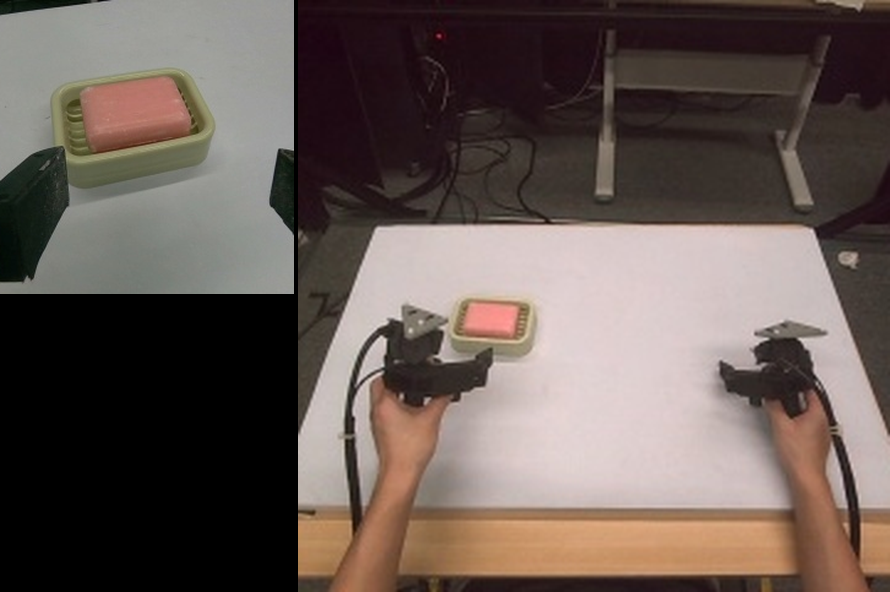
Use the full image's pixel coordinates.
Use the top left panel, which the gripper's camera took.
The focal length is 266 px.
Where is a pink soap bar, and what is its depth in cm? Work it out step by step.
Pixel: (134, 113)
Endpoints: (83, 121), (186, 104)
Size in the image = sqrt((186 - 83)**2 + (121 - 104)**2) = 104 px
Actual size ~ 7.6 cm
Distance from the camera = focal length * actual size / size in the image = 266 * 7.6 / 104 = 19.4 cm
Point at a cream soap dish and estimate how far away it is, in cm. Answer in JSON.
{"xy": [129, 163], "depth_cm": 19.4}
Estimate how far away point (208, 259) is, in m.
0.18
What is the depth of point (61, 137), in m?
0.19
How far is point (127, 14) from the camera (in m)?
0.35
